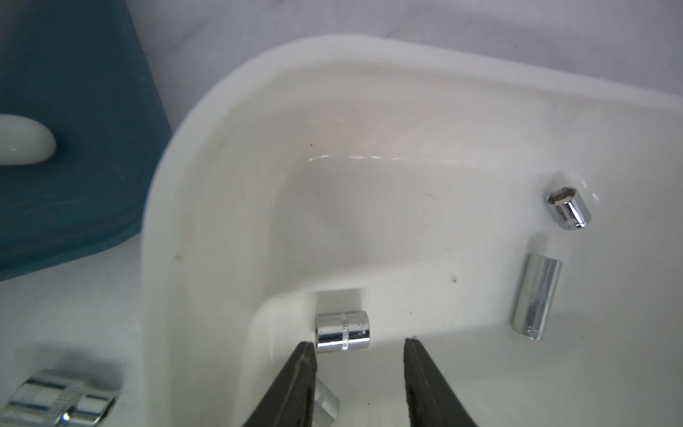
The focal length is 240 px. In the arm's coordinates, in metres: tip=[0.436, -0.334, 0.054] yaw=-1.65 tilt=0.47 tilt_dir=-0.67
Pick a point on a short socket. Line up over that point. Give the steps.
Short socket: at (343, 331)
Where the gripper would land: (335, 315)
Offset right in the picture ≈ 0.004 m
Offset up in the picture ≈ -0.007 m
Picture right, in the arm's axes = (cos(yaw), sin(yaw)) = (cos(-1.65), sin(-1.65)) = (-0.079, -0.997)
Picture up, in the arm's axes = (-sin(yaw), cos(yaw)) = (0.997, -0.079)
Move = offset right × picture right + offset up × picture up = 0.004 × (-0.079, -0.997) + (-0.007) × (0.997, -0.079) = (-0.007, -0.003) m
Target = tip + move = (0.436, -0.334) + (-0.007, -0.003) = (0.429, -0.337) m
Distance to move = √((-0.007)² + (-0.003)²) = 0.008 m
Lined up before the move (within 0.02 m)? 0.008 < 0.02, so yes
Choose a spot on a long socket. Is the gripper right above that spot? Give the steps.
Long socket: at (535, 301)
Where the gripper would land: (335, 315)
Offset right in the picture ≈ 0.122 m
Offset up in the picture ≈ -0.003 m
Picture right, in the arm's axes = (cos(yaw), sin(yaw)) = (cos(-1.65), sin(-1.65)) = (-0.079, -0.997)
Picture up, in the arm's axes = (-sin(yaw), cos(yaw)) = (0.997, -0.079)
Move = offset right × picture right + offset up × picture up = 0.122 × (-0.079, -0.997) + (-0.003) × (0.997, -0.079) = (-0.013, -0.121) m
Target = tip + move = (0.436, -0.334) + (-0.013, -0.121) = (0.423, -0.455) m
Distance to move = √((-0.013)² + (-0.121)²) = 0.122 m
Lined up (within 0.02 m)? 0.122 ≥ 0.02, so no
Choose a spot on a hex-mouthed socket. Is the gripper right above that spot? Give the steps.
Hex-mouthed socket: at (568, 208)
Where the gripper would land: (335, 315)
Offset right in the picture ≈ 0.135 m
Offset up in the picture ≈ 0.049 m
Picture right, in the arm's axes = (cos(yaw), sin(yaw)) = (cos(-1.65), sin(-1.65)) = (-0.079, -0.997)
Picture up, in the arm's axes = (-sin(yaw), cos(yaw)) = (0.997, -0.079)
Move = offset right × picture right + offset up × picture up = 0.135 × (-0.079, -0.997) + 0.049 × (0.997, -0.079) = (0.038, -0.138) m
Target = tip + move = (0.436, -0.334) + (0.038, -0.138) = (0.474, -0.472) m
Distance to move = √(0.038² + (-0.138)²) = 0.143 m
Lined up (within 0.02 m)? 0.143 ≥ 0.02, so no
